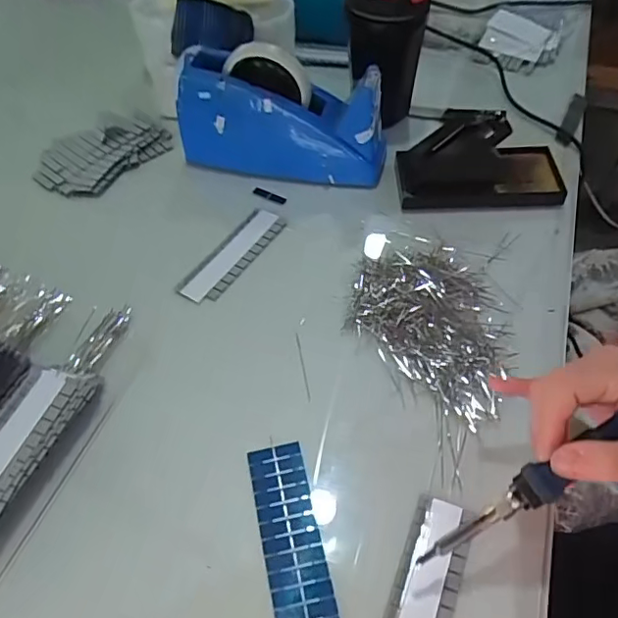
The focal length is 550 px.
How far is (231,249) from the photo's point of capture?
52.9 cm

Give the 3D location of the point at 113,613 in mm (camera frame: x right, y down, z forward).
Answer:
(-127, 198, 357)

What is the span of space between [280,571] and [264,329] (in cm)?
19.2

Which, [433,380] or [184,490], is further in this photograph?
[433,380]

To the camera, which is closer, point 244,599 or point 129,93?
point 244,599

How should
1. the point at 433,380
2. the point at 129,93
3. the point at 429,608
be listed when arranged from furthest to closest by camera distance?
the point at 129,93
the point at 433,380
the point at 429,608

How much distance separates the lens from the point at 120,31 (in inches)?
26.47

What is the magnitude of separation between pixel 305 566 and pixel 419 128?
1.547ft

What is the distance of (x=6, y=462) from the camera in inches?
14.68

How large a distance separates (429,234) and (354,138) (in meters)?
0.121

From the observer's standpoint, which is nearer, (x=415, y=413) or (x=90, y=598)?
(x=90, y=598)

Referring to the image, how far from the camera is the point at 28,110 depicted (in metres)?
0.688

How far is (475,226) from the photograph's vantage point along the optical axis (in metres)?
0.548

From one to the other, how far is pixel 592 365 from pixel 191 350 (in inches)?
11.83

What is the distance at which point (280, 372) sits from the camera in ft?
1.456

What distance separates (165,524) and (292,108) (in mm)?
385

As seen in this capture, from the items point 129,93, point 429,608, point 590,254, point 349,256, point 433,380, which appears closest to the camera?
point 429,608

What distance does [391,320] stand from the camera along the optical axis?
1.530 feet

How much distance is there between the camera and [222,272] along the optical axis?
0.509 metres

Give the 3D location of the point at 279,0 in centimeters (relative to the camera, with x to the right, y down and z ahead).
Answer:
(-3.4, -34.8, 62.2)

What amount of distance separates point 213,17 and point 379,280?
0.335 m

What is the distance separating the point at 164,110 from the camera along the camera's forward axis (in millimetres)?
647

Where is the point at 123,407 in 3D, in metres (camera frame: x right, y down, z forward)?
(-0.145, 0.077, 0.428)
